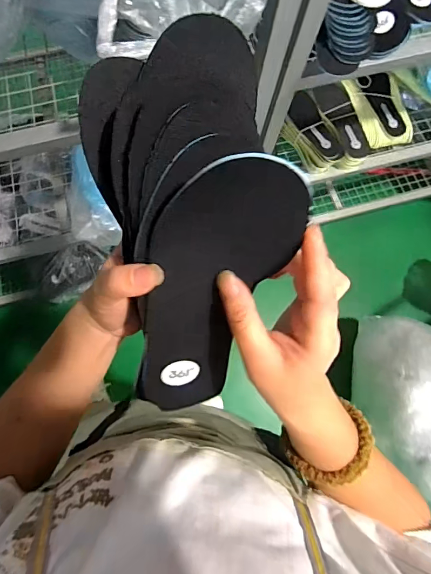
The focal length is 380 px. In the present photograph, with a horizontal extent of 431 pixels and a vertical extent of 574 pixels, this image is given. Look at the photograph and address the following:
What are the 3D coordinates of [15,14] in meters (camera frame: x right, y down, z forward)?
(-0.234, -0.319, 0.375)

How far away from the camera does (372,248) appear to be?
4.568 ft

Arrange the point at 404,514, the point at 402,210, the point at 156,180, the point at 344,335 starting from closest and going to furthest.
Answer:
the point at 156,180
the point at 404,514
the point at 344,335
the point at 402,210

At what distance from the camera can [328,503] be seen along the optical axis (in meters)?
0.32

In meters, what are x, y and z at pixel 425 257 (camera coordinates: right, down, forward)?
(0.724, -0.129, 1.386)

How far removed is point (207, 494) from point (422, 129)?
3.112ft

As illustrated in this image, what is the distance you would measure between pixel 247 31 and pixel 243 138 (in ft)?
0.52

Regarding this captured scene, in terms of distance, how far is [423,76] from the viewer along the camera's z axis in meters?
0.77

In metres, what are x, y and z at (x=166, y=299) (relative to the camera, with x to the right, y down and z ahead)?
(-0.032, 0.004, 0.244)

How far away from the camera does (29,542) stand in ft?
0.78

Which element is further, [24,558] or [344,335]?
[344,335]

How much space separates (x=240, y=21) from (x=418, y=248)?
129.3 centimetres

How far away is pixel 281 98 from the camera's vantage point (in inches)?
19.34

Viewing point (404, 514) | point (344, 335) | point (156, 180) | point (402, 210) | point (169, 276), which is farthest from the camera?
point (402, 210)

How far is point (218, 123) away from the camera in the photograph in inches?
8.11

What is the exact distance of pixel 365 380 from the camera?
1.09 m

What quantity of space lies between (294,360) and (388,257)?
1.29 metres

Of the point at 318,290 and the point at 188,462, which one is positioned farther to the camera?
the point at 188,462

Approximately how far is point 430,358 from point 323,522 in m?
0.77

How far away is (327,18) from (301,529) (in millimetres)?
472

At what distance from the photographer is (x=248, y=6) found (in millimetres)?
283

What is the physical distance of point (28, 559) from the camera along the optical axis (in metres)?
0.23

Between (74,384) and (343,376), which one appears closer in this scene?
(74,384)
